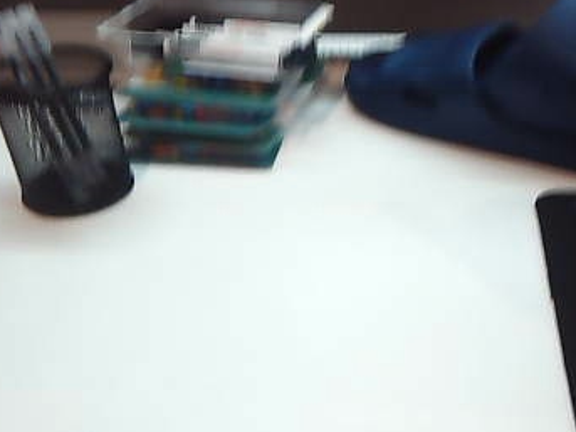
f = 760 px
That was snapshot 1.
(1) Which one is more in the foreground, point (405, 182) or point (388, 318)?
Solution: point (388, 318)
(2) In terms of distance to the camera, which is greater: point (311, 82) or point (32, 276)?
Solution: point (311, 82)
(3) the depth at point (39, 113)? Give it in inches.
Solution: 21.2
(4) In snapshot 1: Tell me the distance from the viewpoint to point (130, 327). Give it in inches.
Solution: 18.2
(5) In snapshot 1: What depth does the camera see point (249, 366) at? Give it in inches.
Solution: 16.8
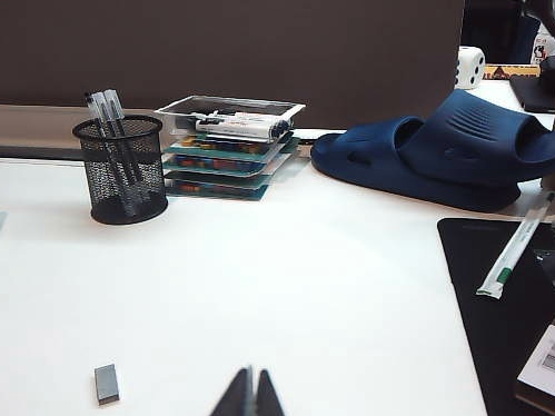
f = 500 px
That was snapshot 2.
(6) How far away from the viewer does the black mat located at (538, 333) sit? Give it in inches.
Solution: 14.5
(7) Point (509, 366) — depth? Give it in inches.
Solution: 13.5
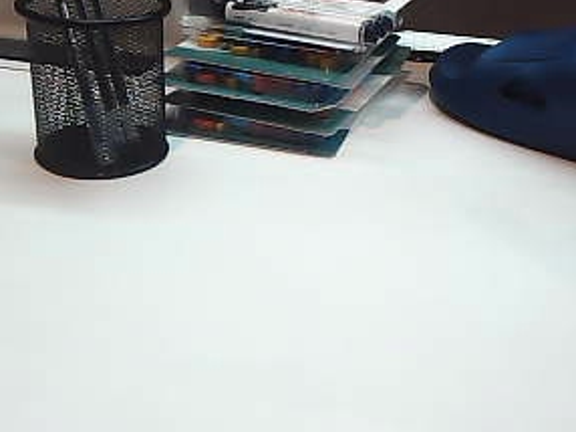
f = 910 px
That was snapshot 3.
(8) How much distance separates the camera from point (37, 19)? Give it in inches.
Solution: 20.5
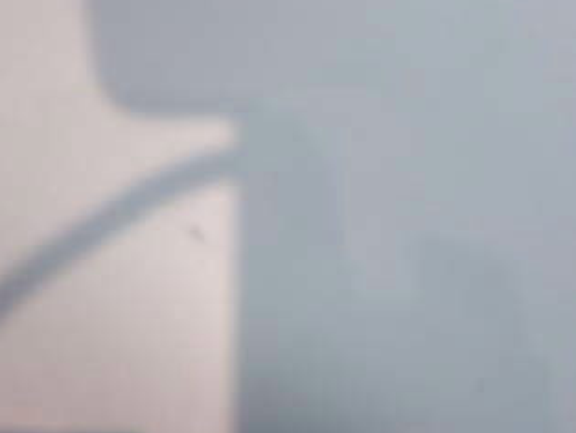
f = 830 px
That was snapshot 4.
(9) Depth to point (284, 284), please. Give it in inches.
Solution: 3.9
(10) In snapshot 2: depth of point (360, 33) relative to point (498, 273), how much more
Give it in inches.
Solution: 11.2
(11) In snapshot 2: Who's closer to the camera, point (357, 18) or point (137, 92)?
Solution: point (357, 18)
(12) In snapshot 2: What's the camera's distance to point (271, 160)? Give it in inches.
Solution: 26.1
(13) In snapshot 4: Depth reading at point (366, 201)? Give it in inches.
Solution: 3.8
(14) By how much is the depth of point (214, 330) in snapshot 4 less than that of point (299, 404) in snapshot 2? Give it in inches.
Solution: 8.8
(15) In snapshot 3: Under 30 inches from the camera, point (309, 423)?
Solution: yes
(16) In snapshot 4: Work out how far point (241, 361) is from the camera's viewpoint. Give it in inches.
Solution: 4.0
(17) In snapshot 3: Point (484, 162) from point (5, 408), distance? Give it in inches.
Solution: 13.5
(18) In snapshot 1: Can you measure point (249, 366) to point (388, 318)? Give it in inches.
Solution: 3.5
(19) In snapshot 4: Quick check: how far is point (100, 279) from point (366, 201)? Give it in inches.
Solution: 1.3
